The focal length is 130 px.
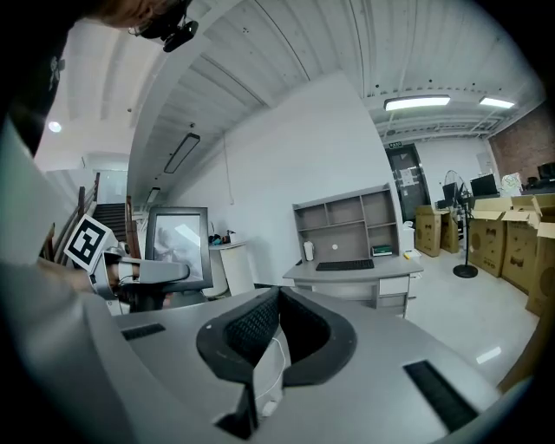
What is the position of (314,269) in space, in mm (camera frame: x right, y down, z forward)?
(306, 412, 1070)

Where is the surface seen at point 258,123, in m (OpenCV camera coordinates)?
(-0.283, -1.393, 1.597)

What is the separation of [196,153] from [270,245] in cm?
253.6

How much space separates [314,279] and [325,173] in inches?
38.61

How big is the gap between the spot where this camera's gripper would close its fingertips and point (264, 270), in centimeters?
168.8

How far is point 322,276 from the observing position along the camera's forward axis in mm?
908

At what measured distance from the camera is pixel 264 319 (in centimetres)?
8.1

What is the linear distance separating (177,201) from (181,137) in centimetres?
207.1

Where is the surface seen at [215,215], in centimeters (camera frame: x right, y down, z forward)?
(-111.1, -10.6, 216.6)

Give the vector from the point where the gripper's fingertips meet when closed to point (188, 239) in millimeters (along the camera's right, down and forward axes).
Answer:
(-150, -21, 94)

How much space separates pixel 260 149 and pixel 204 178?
1.45m

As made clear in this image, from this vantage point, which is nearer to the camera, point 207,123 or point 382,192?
point 382,192

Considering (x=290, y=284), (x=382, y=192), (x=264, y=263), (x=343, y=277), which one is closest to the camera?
(x=343, y=277)

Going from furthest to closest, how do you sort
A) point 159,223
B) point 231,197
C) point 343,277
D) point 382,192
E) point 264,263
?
point 231,197, point 264,263, point 382,192, point 343,277, point 159,223

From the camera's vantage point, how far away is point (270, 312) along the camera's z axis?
0.296 ft

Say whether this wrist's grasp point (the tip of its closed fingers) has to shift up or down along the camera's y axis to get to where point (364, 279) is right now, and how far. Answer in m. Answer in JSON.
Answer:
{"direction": "down", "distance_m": 0.325}

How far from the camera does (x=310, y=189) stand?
51.74 inches

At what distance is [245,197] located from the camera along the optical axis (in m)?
1.77

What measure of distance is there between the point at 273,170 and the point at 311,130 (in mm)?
632

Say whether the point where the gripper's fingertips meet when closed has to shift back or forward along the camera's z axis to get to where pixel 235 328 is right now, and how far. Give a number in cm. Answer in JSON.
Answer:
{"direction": "back", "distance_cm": 4.9}

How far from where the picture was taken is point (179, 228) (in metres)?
0.20

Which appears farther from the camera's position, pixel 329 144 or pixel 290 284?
pixel 290 284

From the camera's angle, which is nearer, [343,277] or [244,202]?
[343,277]

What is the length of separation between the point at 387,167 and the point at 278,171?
112.3cm

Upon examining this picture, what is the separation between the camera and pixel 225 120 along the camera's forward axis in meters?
1.75

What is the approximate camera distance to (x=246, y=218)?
1.78m

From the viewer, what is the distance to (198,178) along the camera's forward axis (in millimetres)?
2463
